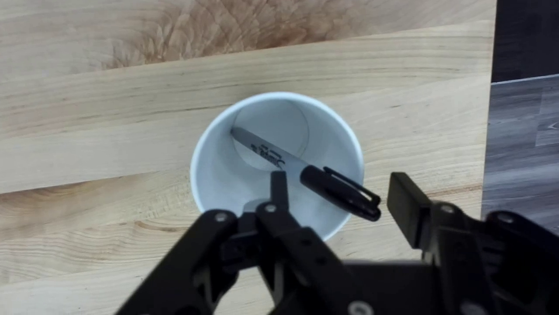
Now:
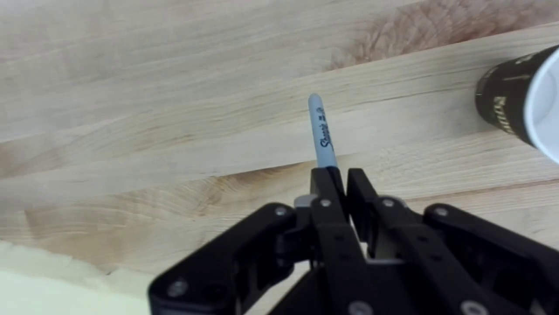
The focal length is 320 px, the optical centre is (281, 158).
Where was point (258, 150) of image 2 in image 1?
[25, 166]
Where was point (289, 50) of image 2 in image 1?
[53, 35]
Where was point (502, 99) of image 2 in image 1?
moved
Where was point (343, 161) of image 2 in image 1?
[139, 181]
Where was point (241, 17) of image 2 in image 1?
out of view
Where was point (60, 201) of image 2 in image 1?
out of view
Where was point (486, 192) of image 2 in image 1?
hidden
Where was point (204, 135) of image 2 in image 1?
out of view
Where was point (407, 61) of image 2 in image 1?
[209, 65]
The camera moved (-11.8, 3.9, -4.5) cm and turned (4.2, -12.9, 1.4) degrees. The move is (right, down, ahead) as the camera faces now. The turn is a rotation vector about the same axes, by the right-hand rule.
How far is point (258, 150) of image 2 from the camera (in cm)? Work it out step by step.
Match in image 1: (25, 166)
Lens distortion: small
With the camera's turn undone = (25, 166) rotated by (-4.2, 12.9, -1.4) degrees = (126, 192)
Parallax in x = 126 - 258 = -132 px
Pixels from centre = 126 - 281 = -155 px
Depth = (focal length · move right - pixels from centre · move ahead) / parallax = (320 · (-11.8) - (-155) · (-4.5)) / (-132) = (-3776 - 697.5) / (-132) = -4473.5 / (-132) = 33.9 cm
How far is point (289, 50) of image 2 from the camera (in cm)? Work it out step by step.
Match in image 1: (53, 35)
Lens distortion: small
With the camera's turn undone = (53, 35) rotated by (-4.2, 12.9, -1.4) degrees = (149, 78)
Parallax in x = 149 - 289 = -140 px
Pixels from centre = 149 - 281 = -132 px
Depth = (focal length · move right - pixels from centre · move ahead) / parallax = (320 · (-11.8) - (-132) · (-4.5)) / (-140) = (-3776 - 594) / (-140) = -4370 / (-140) = 31.2 cm
